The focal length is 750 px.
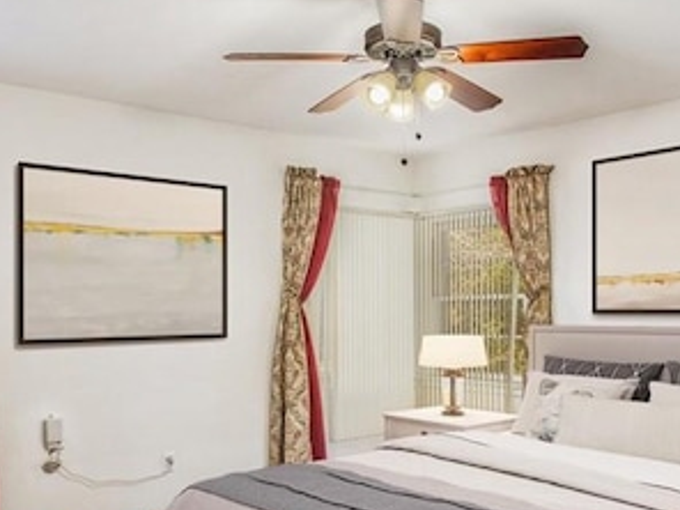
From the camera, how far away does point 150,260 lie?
4841 millimetres

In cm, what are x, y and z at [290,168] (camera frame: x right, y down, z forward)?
(-35, -59, 545)

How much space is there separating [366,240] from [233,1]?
300cm

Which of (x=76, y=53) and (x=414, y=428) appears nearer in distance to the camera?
(x=76, y=53)

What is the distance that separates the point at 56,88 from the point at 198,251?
129cm

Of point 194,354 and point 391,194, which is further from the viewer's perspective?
point 391,194

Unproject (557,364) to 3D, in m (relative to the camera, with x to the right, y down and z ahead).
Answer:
(1.35, 0.68, 4.60)

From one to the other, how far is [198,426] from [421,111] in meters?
2.52

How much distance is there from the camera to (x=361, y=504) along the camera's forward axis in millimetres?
2744

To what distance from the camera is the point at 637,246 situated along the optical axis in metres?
4.65

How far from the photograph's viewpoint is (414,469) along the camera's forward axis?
3316 mm

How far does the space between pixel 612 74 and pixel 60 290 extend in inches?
131

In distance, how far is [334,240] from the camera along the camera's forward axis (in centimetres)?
580

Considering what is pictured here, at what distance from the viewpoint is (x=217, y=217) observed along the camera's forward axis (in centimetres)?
515

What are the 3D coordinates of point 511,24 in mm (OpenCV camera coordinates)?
(755, -1002, 3418)

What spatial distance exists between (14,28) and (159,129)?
146 centimetres

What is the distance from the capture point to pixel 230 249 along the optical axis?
521cm

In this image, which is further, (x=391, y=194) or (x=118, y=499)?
(x=391, y=194)

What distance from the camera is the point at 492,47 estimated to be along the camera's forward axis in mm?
2858

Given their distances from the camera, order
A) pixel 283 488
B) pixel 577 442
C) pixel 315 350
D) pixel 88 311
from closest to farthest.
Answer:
pixel 283 488
pixel 577 442
pixel 88 311
pixel 315 350

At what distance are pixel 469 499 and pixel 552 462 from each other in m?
0.66

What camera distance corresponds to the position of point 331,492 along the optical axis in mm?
2915

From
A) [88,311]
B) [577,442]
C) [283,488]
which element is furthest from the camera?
[88,311]
